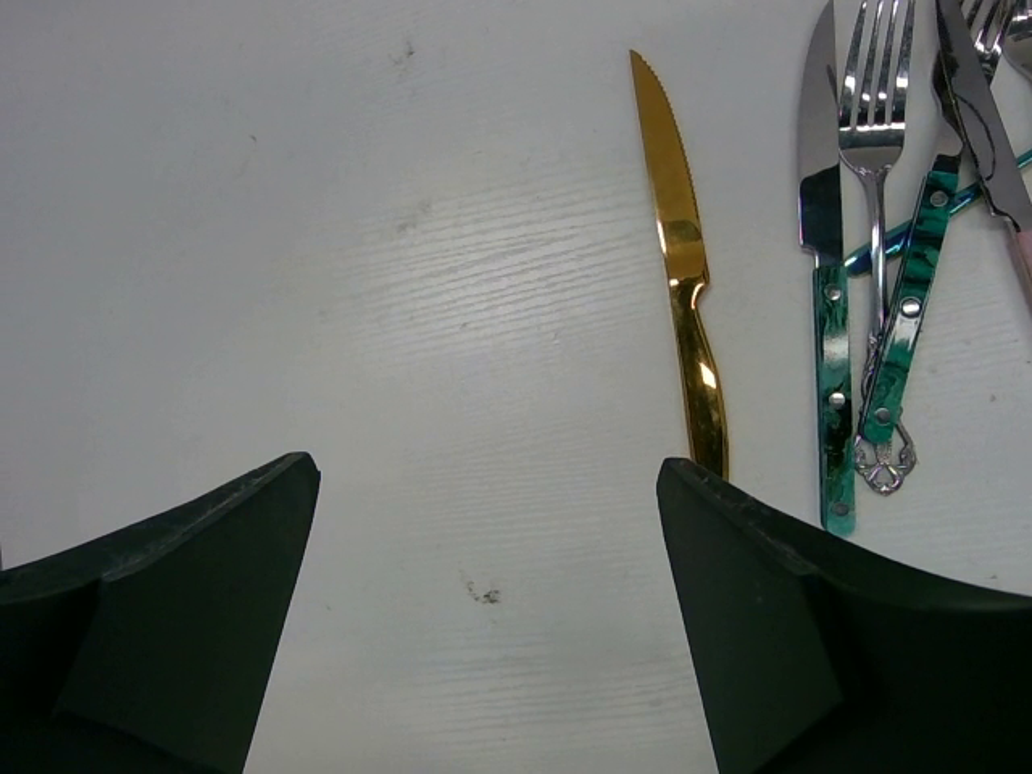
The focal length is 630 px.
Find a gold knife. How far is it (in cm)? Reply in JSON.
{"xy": [686, 274], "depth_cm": 28.5}
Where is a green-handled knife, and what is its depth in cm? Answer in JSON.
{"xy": [828, 339], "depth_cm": 26.8}
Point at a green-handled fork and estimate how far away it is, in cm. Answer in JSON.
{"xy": [924, 244], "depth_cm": 25.6}
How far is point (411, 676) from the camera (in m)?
0.30
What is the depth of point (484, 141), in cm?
30.9
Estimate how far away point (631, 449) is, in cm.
28.7
